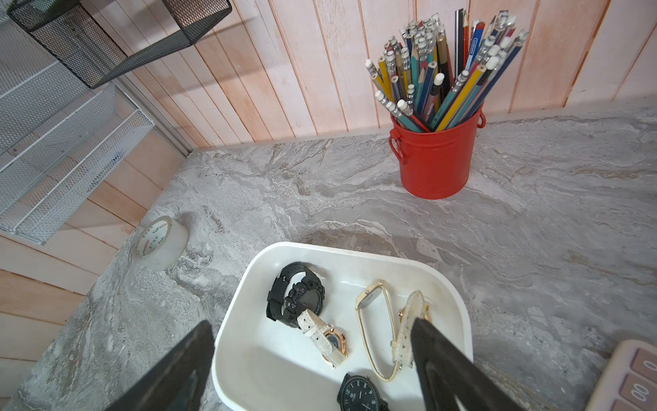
Side offset from my fingertips to the chunky black watch at x=304, y=297?
Answer:
0.014 m left.
How far is the chunky black watch at x=304, y=297 from where the picture was taken?
Answer:
0.276 m.
